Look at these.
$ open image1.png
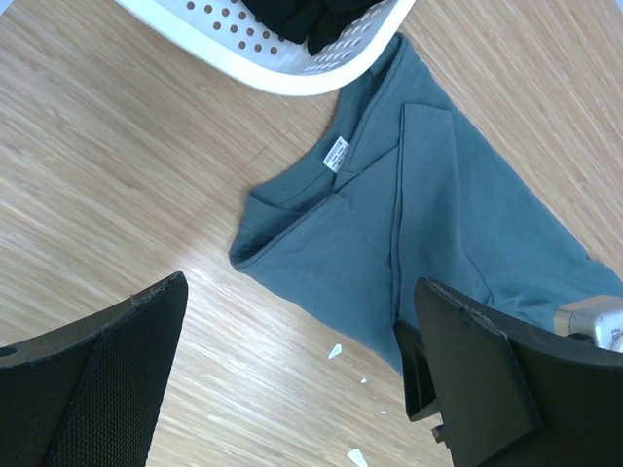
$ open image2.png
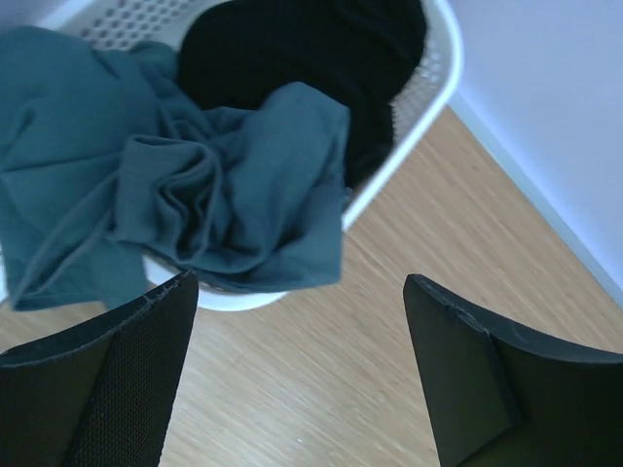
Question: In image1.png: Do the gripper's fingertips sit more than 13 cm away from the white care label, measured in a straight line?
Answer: yes

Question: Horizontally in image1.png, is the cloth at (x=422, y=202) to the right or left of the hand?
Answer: right

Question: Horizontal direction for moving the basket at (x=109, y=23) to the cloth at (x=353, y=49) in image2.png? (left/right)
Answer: right

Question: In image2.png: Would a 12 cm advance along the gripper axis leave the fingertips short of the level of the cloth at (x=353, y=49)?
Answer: yes

